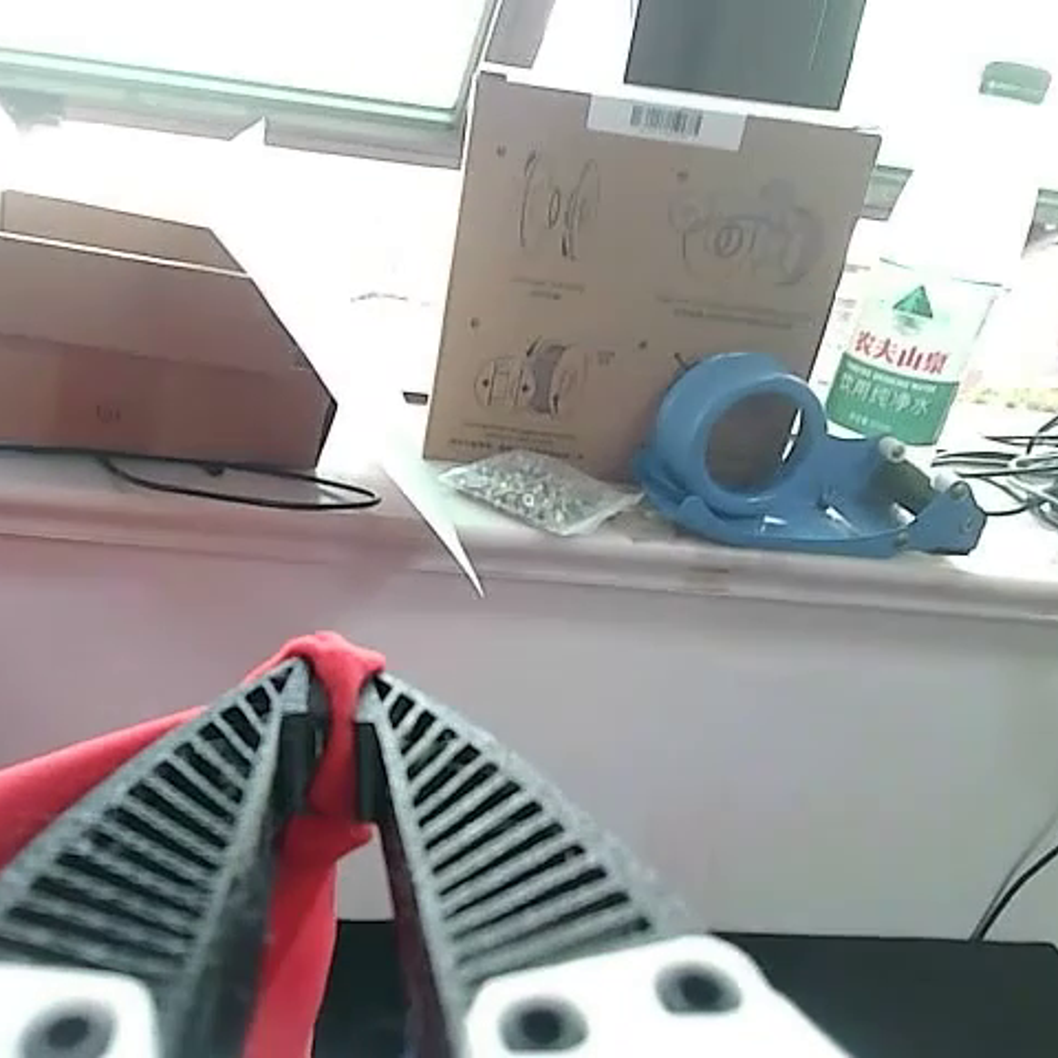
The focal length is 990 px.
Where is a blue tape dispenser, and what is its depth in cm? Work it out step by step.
Position in the image: (843, 494)
Endpoints: (662, 400), (897, 552)
Span in the image = sqrt((897 - 662)^2 + (552 - 400)^2) = 280 px
Real span ≈ 13.1 cm
Distance = focal length * real span / span in the image = 990 * 13.1 / 280 = 46.3 cm
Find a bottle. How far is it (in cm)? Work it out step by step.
Position in the image: (962, 219)
Endpoints: (887, 223), (1009, 279)
Span in the image = sqrt((1009 - 887)^2 + (279 - 223)^2) = 134 px
Real span ≈ 6.4 cm
Distance = focal length * real span / span in the image = 990 * 6.4 / 134 = 47.3 cm
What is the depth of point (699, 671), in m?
0.492
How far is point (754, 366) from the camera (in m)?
0.465
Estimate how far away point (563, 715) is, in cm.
49.7
